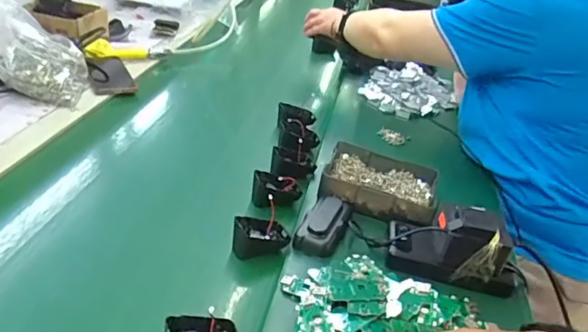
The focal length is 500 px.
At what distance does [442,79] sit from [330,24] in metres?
0.318

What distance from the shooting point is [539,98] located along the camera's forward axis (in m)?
0.816

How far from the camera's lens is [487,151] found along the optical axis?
0.850 metres

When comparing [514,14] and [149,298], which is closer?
[514,14]

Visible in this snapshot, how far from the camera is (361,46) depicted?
3.260 feet

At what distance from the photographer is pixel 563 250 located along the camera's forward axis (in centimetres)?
82.0

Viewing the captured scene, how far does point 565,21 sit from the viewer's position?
0.817 m

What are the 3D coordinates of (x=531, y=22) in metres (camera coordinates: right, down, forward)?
(0.374, -0.226, 0.784)

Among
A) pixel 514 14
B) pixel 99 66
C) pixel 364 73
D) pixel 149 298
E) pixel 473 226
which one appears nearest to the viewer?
pixel 473 226

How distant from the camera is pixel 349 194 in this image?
2.259ft

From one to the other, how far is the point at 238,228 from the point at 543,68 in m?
0.553

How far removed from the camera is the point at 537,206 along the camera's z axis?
0.815 m

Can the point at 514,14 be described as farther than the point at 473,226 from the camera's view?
Yes

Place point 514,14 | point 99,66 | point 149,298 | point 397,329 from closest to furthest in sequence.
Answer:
point 397,329
point 514,14
point 99,66
point 149,298

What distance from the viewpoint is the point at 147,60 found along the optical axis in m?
1.109

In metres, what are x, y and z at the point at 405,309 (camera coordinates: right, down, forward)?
(0.116, 0.150, 0.521)

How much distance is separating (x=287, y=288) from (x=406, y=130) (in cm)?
51.3

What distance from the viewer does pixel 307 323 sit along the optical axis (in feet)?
1.620

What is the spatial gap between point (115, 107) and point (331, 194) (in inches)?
19.12

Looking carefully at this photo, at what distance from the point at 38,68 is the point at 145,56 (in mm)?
274

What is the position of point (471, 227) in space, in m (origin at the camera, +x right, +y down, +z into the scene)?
(0.203, 0.070, 0.569)

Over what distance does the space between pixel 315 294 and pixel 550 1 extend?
24.53 inches

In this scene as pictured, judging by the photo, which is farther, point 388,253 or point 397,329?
point 388,253
